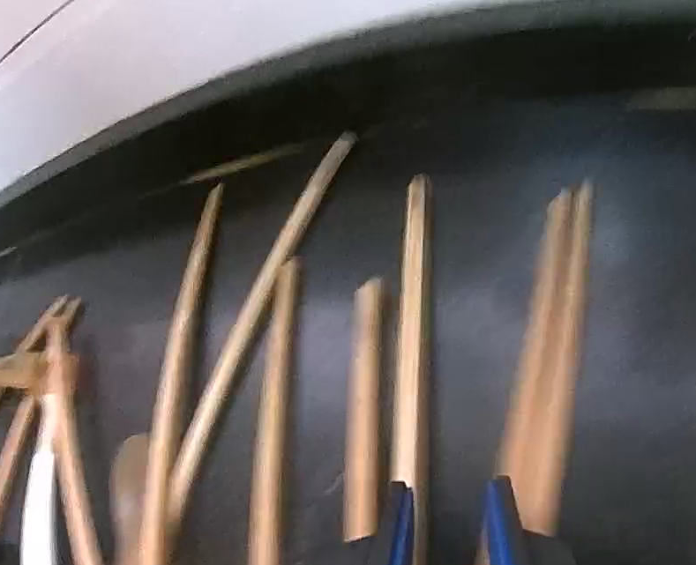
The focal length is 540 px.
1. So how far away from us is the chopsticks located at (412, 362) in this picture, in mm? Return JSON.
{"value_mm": 137}
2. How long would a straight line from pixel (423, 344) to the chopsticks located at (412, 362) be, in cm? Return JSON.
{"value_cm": 0.6}
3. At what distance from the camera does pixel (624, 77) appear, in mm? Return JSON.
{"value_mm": 160}
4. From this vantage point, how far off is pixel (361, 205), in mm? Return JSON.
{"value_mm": 178}
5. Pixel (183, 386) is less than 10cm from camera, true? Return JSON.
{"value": false}
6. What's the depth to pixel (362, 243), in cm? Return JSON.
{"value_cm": 16.9}
